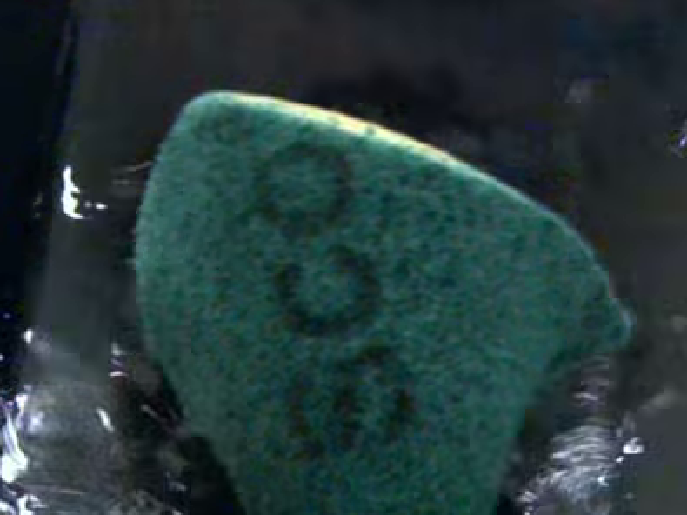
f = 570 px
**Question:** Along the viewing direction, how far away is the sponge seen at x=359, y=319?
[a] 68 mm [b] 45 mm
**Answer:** [a]

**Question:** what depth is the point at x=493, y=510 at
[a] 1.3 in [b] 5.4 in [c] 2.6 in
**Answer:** [c]

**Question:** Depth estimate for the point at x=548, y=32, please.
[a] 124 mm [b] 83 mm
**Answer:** [b]

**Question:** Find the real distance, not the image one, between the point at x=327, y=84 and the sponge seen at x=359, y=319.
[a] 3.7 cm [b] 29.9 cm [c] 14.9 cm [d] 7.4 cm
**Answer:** [a]

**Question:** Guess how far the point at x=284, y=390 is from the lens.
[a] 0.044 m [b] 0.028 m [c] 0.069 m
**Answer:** [c]

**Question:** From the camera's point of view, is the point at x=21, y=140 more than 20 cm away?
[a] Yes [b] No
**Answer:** [b]

